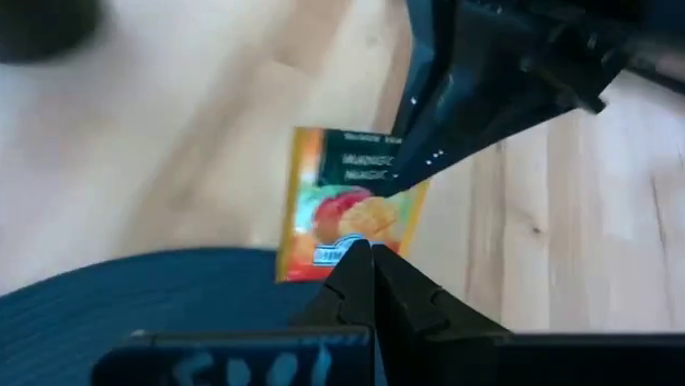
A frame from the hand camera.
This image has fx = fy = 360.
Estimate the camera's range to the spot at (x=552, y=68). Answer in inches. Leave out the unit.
4
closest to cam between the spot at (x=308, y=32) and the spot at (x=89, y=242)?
spot at (x=89, y=242)
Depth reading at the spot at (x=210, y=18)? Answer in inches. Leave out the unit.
9
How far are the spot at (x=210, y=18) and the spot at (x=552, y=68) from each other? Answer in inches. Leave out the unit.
8
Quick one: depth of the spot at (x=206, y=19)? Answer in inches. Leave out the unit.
9
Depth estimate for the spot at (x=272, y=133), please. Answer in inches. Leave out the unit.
8
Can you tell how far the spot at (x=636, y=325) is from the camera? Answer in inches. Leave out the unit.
8
